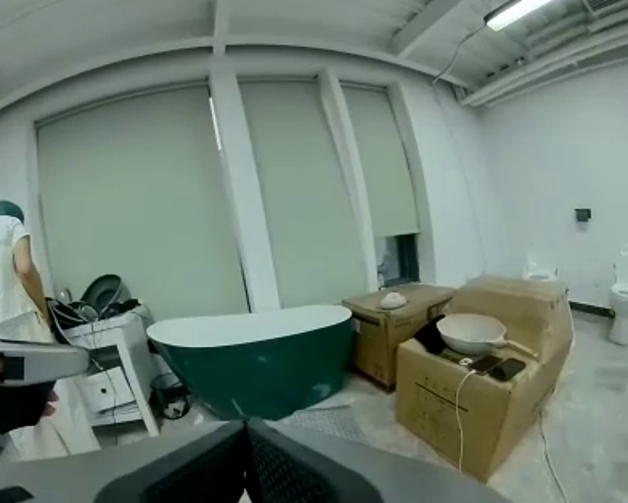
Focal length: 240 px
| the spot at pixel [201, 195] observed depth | 1.74 m |
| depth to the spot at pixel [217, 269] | 1.78 m |
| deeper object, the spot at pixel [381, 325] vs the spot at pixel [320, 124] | the spot at pixel [320, 124] |
